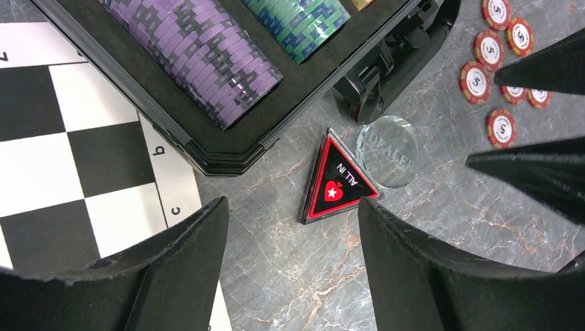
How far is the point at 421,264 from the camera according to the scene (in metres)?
0.075

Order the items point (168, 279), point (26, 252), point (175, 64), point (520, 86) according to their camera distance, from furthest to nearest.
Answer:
point (520, 86) → point (26, 252) → point (175, 64) → point (168, 279)

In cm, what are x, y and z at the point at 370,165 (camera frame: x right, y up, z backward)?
(5.9, 0.0, -23.4)

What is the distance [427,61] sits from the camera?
0.792ft

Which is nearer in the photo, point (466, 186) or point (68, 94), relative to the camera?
point (68, 94)

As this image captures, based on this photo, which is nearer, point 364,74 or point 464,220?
point 364,74

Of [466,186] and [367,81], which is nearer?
[367,81]

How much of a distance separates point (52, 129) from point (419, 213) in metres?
0.256

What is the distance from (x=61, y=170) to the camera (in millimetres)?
165

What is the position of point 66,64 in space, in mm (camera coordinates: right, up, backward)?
(-124, 55, -168)

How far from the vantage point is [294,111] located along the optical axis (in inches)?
5.97

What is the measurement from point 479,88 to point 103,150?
308 mm

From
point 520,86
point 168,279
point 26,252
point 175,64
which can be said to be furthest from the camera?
point 520,86

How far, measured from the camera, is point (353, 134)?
9.15 inches

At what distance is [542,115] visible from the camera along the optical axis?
320 millimetres

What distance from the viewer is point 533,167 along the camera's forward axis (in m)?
0.183

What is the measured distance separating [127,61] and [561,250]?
0.427 m

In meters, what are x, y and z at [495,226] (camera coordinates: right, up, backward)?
(0.192, -0.058, -0.284)

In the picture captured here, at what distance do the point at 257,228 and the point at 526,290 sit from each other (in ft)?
0.557

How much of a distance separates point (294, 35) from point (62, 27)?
0.097 metres

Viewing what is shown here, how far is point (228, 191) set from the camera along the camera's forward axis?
0.645ft

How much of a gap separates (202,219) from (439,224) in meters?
0.219

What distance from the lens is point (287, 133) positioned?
8.39 inches
